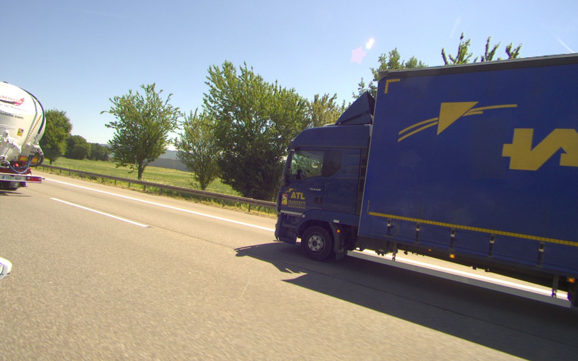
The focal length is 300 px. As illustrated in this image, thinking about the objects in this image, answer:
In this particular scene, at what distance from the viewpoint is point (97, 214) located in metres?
9.08

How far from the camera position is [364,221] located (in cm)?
607

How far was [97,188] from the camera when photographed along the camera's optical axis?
18606mm

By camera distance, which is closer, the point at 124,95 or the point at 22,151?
the point at 22,151

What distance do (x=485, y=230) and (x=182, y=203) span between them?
15148 millimetres

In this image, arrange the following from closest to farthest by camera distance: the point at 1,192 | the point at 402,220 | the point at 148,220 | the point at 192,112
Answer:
1. the point at 402,220
2. the point at 148,220
3. the point at 1,192
4. the point at 192,112

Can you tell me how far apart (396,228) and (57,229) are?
714 cm

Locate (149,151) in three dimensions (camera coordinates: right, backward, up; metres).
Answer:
(-14.65, -30.86, 3.69)

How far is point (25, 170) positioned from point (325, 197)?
10502 millimetres

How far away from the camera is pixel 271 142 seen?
2181cm

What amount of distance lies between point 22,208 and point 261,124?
54.4 ft

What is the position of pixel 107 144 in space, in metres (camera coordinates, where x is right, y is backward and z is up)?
(-19.49, -31.75, 4.58)

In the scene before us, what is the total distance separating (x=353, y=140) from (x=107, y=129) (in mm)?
33226

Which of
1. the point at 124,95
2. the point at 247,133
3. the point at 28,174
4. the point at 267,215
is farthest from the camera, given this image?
the point at 124,95

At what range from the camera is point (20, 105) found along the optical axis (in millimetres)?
9401

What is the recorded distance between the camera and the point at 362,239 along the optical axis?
6.46 meters

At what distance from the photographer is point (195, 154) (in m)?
28.0

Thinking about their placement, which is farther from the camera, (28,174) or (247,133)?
(247,133)

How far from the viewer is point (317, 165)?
6.36m

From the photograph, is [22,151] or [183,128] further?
[183,128]

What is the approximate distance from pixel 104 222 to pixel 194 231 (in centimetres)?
235

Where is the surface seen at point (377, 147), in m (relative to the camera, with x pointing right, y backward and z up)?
(1.79, -6.11, 0.81)

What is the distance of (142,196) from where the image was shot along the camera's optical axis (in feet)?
58.4
